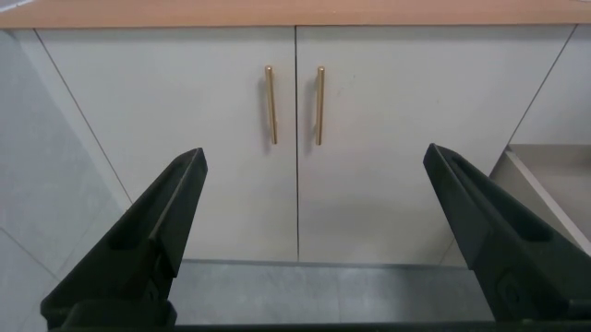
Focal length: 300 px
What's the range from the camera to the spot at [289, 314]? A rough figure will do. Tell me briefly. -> 86 cm from the camera.
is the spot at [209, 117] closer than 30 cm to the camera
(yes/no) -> No.
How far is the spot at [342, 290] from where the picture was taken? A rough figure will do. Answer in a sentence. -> It's 91 cm away.
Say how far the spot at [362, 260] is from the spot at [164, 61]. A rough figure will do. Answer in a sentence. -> It's about 70 cm.
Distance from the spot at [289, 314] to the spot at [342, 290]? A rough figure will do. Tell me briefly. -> roughly 17 cm
